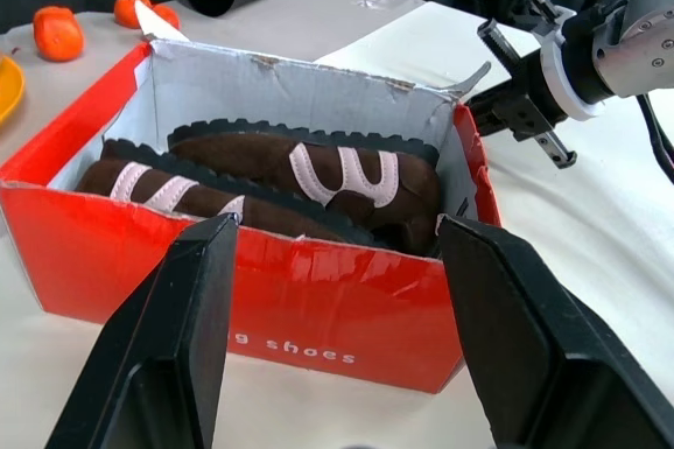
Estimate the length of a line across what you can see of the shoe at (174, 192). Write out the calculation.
Physical size ≈ 10.7 cm
Endpoints: (87, 172), (321, 226)
Apparent size = √((321 - 87)² + (226 - 172)²) = 240 px
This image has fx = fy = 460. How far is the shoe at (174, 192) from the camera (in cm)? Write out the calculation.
Distance = focal length · physical size / apparent size = 460 · 10.7 / 240 = 20.5 cm
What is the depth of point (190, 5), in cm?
53.0
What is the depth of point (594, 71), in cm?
26.6
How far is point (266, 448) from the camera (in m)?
0.175
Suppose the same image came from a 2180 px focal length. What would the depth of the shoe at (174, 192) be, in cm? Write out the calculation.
Distance = focal length · physical size / apparent size = 2180 · 10.7 / 240 = 97.2 cm
